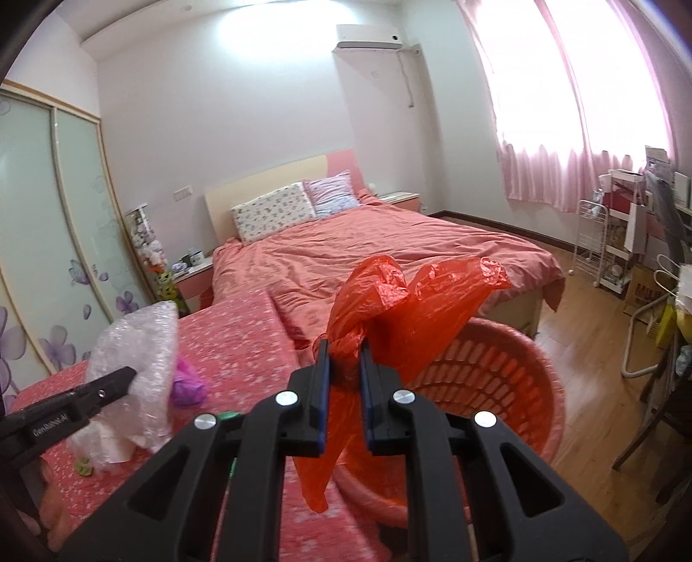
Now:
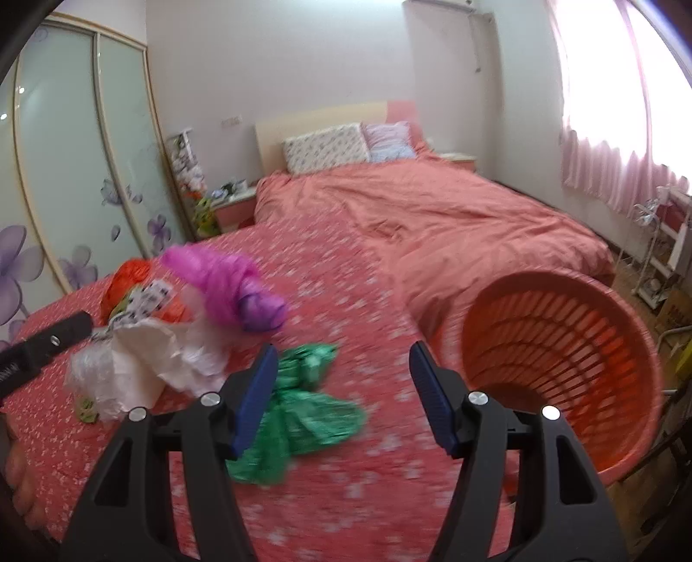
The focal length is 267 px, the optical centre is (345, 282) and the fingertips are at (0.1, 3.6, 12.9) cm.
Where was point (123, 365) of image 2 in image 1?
[105, 431]
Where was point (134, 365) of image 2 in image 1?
[112, 431]
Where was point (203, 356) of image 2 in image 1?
[154, 424]
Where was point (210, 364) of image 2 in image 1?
[160, 429]
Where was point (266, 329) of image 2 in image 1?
[191, 404]
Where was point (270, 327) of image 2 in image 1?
[194, 403]
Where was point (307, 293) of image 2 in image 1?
[226, 373]
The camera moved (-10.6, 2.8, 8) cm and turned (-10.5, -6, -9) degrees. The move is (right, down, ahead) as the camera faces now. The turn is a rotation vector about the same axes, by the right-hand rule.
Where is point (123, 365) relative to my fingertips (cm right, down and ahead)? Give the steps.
Match in image 1: (105, 431)
Lens distortion: too large to triangulate
Depth by eye ≈ 15.7 cm
Right of the camera ≈ -18.5 cm
Down from the camera ≈ 6.9 cm
From the fingertips = (right, down, depth) - fingertips = (-18.5, 6.9, 15.7) - (0.1, 3.6, 12.9) = (-18.6, 3.3, 2.8) cm
Between the fingers? no
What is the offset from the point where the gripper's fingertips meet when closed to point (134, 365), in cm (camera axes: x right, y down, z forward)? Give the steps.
Match in image 1: (112, 431)
Lens distortion: too large to triangulate
Depth by eye ≈ 16.7 cm
Right of the camera ≈ -18.1 cm
Down from the camera ≈ 7.1 cm
From the fingertips = (right, down, depth) - fingertips = (-18.1, 7.1, 16.7) - (0.1, 3.6, 12.9) = (-18.2, 3.5, 3.8) cm
Between the fingers? no
